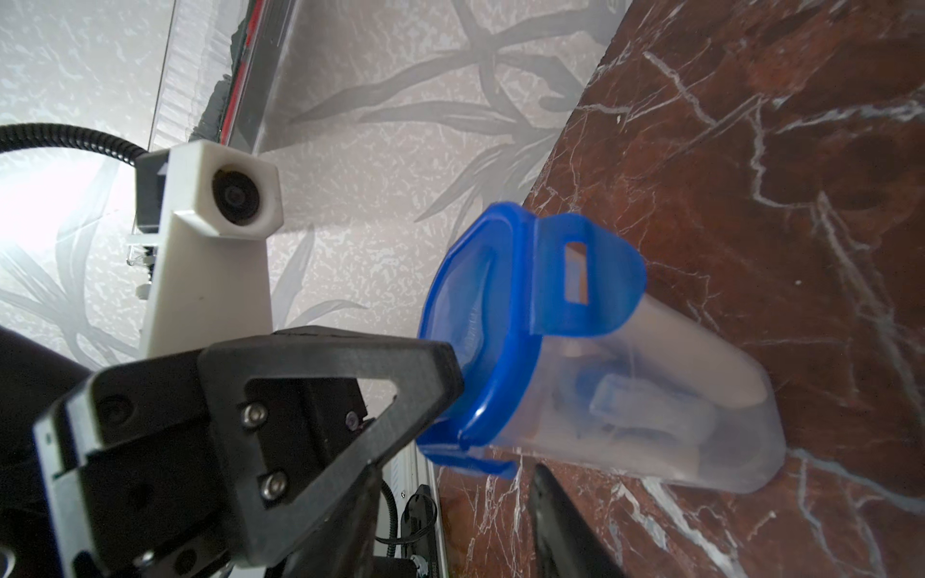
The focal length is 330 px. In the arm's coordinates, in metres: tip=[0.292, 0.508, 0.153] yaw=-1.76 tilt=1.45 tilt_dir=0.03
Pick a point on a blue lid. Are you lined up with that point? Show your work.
Blue lid: pixel (496, 304)
Where the gripper would land if lowered vertically: (740, 548)
Error right in the picture ≈ 0.038 m, ignoring height (the point only appears left of the landing spot because of the viewpoint)
Error up in the picture ≈ 0.029 m
Picture right, in the arm's axes = (cos(yaw), sin(yaw)) = (cos(-1.76), sin(-1.76)) = (-0.188, -0.982)
Picture up, in the arm's axes = (-sin(yaw), cos(yaw)) = (0.982, -0.188)
Move = error right × picture right + error up × picture up = 0.038 × (-0.188, -0.982) + 0.029 × (0.982, -0.188) = (0.021, -0.043) m
New position = tip + move = (0.292, 0.508) + (0.021, -0.043) = (0.313, 0.465) m
Length of the move = √(0.021² + (-0.043)²) = 0.048 m
Lined up (within 0.02 m)? 0.048 ≥ 0.02, so no
